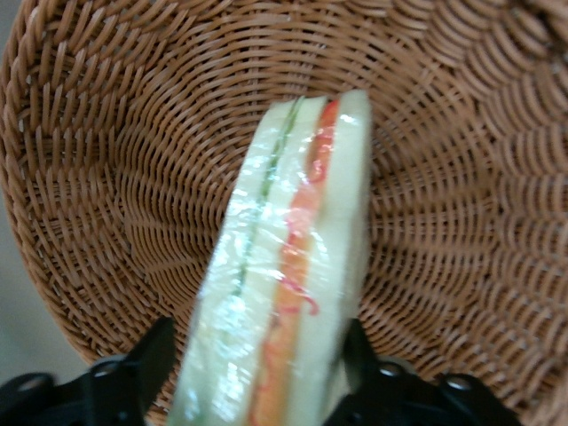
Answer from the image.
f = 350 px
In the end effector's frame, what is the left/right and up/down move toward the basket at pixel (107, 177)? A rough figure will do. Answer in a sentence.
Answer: Shift 97 millimeters to the left and 68 millimeters up.
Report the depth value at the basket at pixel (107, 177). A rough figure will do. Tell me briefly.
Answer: Somewhere near 211 millimeters.
